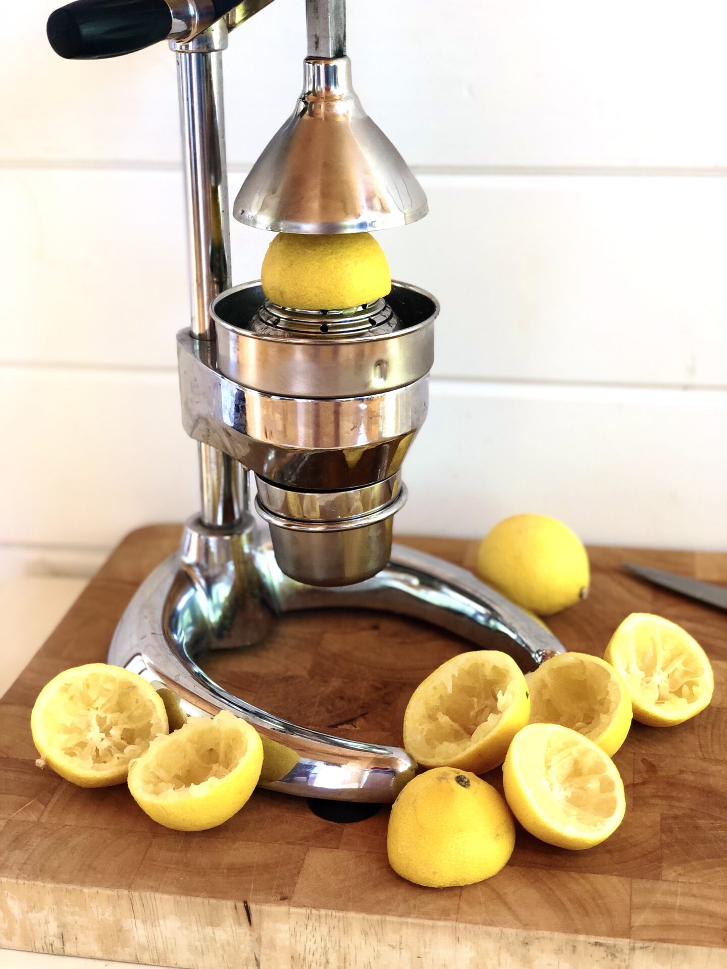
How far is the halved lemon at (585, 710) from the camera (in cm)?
67.1
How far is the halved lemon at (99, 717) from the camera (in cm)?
65.1
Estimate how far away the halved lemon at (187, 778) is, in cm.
60.6
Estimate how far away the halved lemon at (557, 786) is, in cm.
58.5
